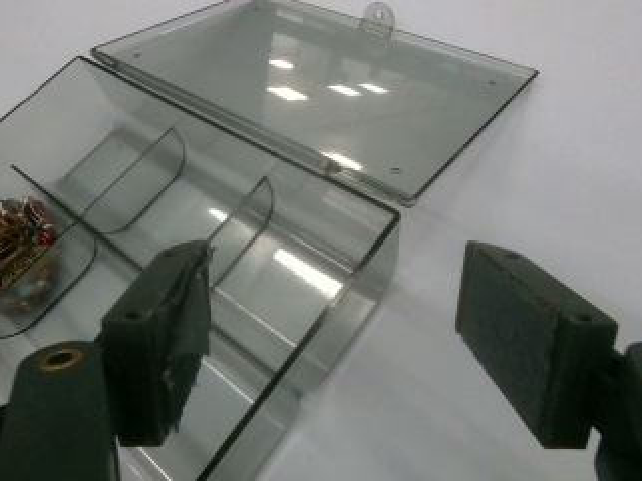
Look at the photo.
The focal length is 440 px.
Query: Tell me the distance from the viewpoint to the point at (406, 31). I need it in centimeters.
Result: I'd estimate 25.0 centimeters.
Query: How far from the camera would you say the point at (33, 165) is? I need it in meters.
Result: Close to 0.210 meters.
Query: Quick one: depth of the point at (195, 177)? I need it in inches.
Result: Approximately 8.5 inches.
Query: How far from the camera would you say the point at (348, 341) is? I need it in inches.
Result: 6.6 inches or so.
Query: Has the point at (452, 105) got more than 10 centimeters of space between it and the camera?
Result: yes
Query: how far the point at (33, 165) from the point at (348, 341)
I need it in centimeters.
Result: Roughly 17.9 centimeters in a straight line.
